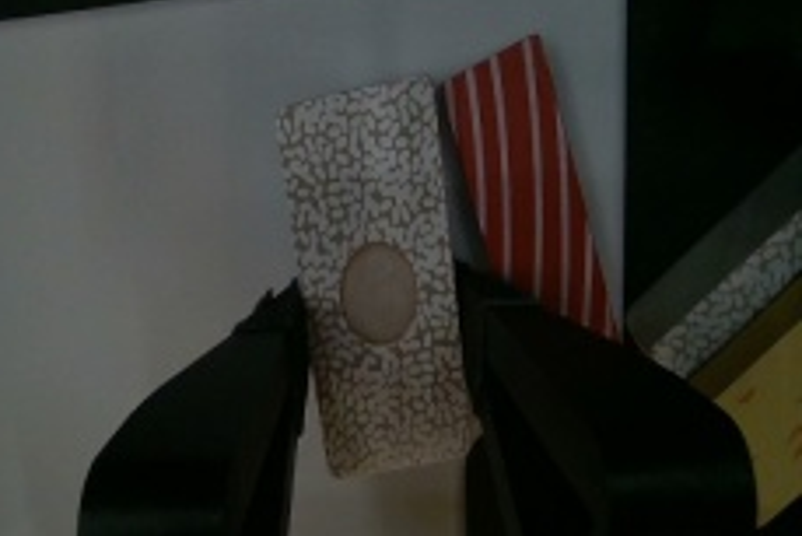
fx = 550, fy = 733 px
Q1. Would you say the rice is wider than 1 centimeter?
A1. yes

Q2. How far does the pale cutting board lie from the point of view of this shot? (in centimeters) Digits only.
A2. 16.3

